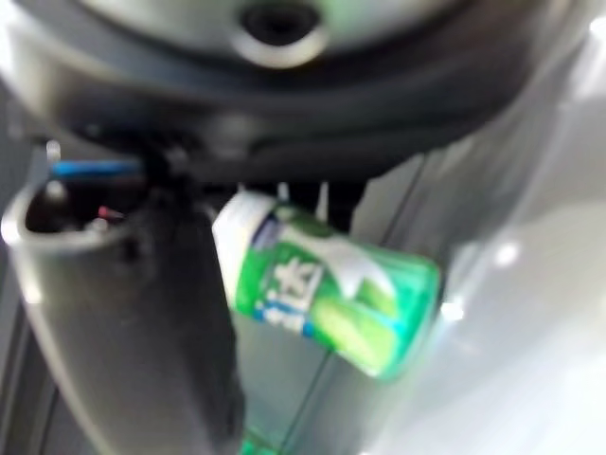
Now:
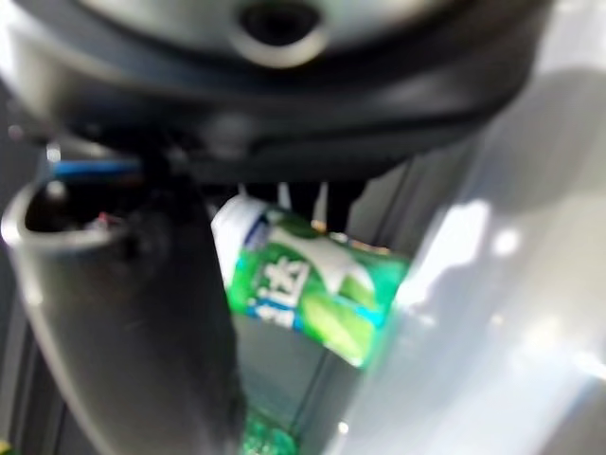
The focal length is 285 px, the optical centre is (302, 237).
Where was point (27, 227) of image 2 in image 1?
on the gripper
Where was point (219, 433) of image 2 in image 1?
on the gripper
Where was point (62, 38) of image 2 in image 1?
on the gripper
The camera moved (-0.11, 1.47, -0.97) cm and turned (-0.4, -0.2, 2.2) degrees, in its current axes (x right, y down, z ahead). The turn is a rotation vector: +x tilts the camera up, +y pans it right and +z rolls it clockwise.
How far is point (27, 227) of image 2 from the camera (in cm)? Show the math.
Match in image 1: it moves with the camera, so can't triangulate
Depth ≈ 5.4 cm
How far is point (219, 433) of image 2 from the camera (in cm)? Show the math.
Match in image 1: it moves with the camera, so can't triangulate
Depth ≈ 8.4 cm
